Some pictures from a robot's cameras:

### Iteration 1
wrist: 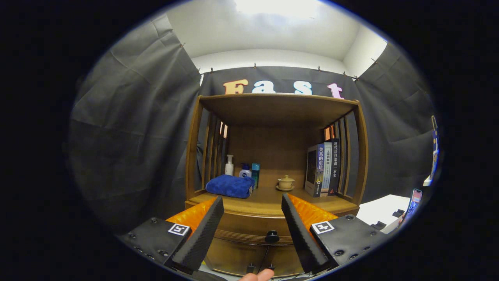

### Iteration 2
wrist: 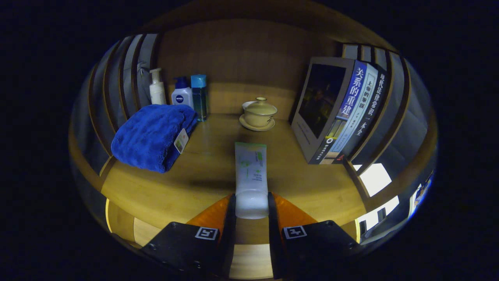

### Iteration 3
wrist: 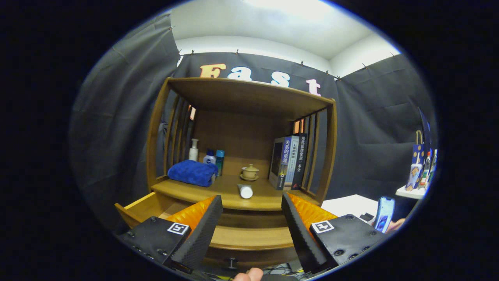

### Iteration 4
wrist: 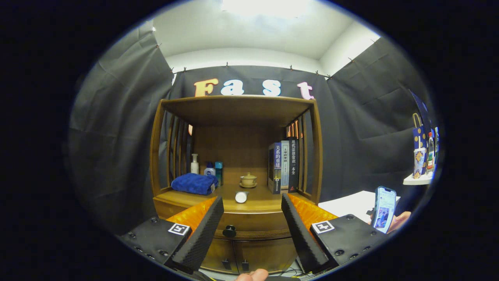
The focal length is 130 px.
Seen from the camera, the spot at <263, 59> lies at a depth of 47.4 inches.
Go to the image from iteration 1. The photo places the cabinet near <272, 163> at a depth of 29.0 inches.
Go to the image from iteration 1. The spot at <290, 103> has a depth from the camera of 17.6 inches.
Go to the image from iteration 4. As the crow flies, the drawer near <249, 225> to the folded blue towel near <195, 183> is 12.6 inches.
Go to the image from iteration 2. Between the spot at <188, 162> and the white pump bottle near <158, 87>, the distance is 12.5 inches.
